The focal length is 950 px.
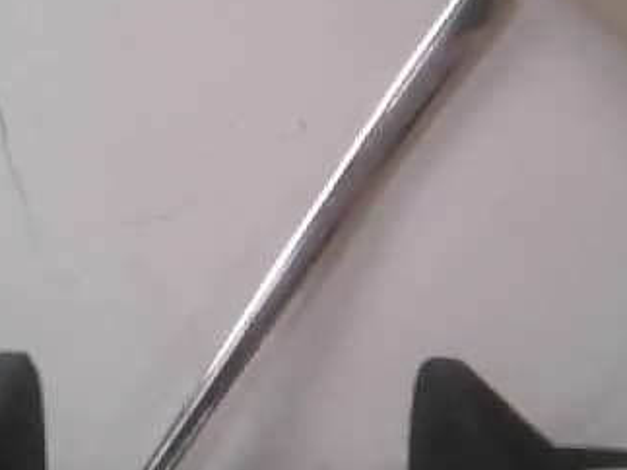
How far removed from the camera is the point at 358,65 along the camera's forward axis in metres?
0.24

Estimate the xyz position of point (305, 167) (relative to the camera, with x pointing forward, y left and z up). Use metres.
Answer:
(0.232, 0.002, 0.016)

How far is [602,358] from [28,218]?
138 mm

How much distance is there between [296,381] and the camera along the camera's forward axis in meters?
0.22

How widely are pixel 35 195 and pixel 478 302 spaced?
0.11 meters

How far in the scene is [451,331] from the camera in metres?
0.23

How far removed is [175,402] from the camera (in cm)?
21.8

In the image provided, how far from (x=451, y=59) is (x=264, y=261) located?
69 mm

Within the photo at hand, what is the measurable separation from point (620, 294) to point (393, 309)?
0.05 m

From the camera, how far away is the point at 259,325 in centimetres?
22.3

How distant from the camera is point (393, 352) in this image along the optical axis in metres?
0.23

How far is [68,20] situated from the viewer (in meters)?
0.24

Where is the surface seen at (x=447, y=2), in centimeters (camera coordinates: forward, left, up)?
(24.3, -3.3, 5.8)

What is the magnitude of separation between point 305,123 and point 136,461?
0.09 meters

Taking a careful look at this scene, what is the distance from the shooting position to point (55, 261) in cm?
22.3

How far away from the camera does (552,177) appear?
23.7 cm

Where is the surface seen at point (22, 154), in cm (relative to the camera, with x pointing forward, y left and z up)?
(22.8, 7.1, 2.0)

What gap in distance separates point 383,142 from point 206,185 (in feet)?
0.14
